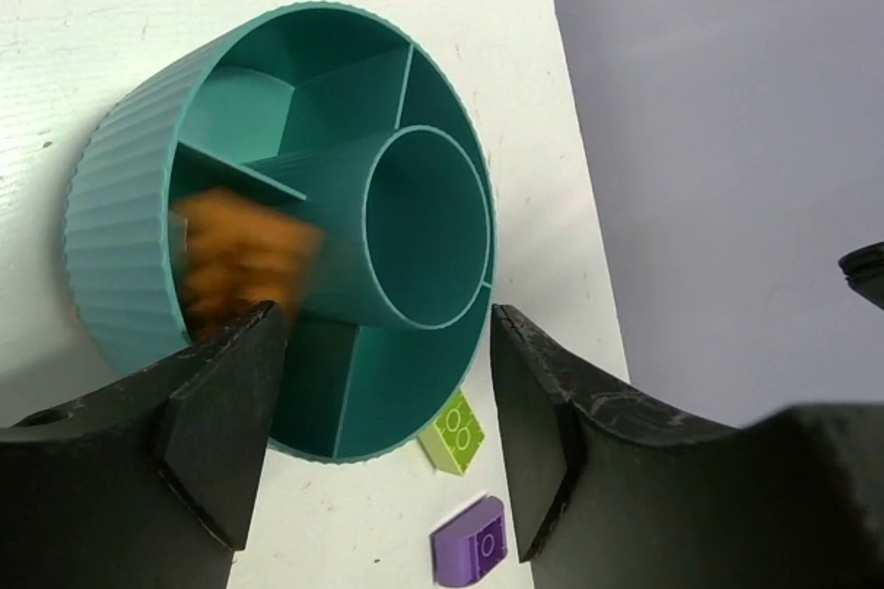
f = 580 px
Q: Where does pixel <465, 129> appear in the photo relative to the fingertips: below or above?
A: Above.
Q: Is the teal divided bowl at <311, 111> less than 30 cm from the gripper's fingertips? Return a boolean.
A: True
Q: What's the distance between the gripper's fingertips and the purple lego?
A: 26.2 cm.
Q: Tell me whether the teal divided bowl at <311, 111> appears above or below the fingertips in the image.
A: Above.
